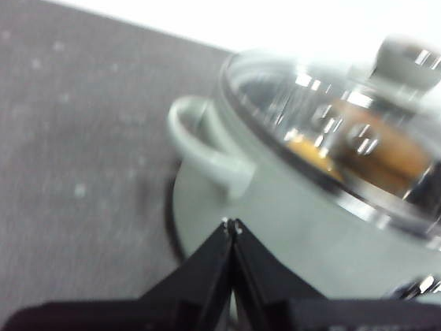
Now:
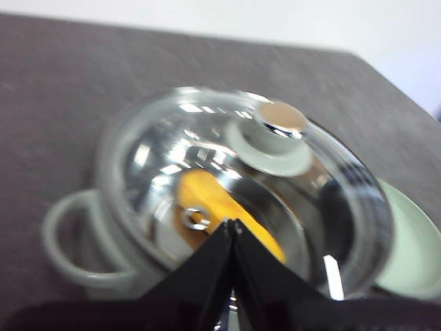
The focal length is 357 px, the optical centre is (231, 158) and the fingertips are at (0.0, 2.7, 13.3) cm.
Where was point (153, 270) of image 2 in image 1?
[278, 166]
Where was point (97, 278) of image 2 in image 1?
[217, 163]
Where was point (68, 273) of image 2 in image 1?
[190, 153]
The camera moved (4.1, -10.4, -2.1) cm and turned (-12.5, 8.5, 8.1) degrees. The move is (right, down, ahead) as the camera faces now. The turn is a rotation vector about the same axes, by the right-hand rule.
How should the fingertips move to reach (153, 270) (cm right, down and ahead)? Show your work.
Same point in image 1: (278, 166)
Lens distortion: small
Without the rotation = (278, 166) rotated by (12.5, -8.5, -8.1) degrees = (220, 85)
Parallax in y = 85 - 270 = -185 px
Pixels from centre = 85 - 158 = -73 px
Depth = (focal length · move down - pixels from centre · move ahead) / parallax = (357 · (-10.4) - (-73) · (-2.1)) / (-185) = (-3712.8 - 153.3) / (-185) = -3866.1 / (-185) = 20.9 cm
Right of the camera = (x - centre x) · depth / focal length = (153 - 231) · 20.9 / 357 = -4.6 cm
Down from the camera = (y - centre y) · depth / focal length = (270 - 158) · 20.9 / 357 = 6.6 cm
From the fingertips = (right, down, depth) - fingertips = (-4.6, 6.6, 20.9) - (0.0, 2.7, 13.3) = (-4.6, 3.9, 7.6) cm
If I closed now, would that point be between the fingertips? no
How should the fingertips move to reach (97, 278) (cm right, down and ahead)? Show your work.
Same point in image 1: (217, 163)
Lens distortion: small
Without the rotation = (217, 163) rotated by (12.5, -8.5, -8.1) degrees = (158, 89)
Parallax in y = 89 - 278 = -189 px
Pixels from centre = 89 - 158 = -69 px
Depth = (focal length · move down - pixels from centre · move ahead) / parallax = (357 · (-10.4) - (-69) · (-2.1)) / (-189) = (-3712.8 - 144.9) / (-189) = -3857.7 / (-189) = 20.4 cm
Right of the camera = (x - centre x) · depth / focal length = (97 - 231) · 20.4 / 357 = -7.7 cm
Down from the camera = (y - centre y) · depth / focal length = (278 - 158) · 20.4 / 357 = 6.9 cm
From the fingertips = (right, down, depth) - fingertips = (-7.7, 6.9, 20.4) - (0.0, 2.7, 13.3) = (-7.7, 4.2, 7.1) cm
If I closed now, would that point be between the fingertips? no
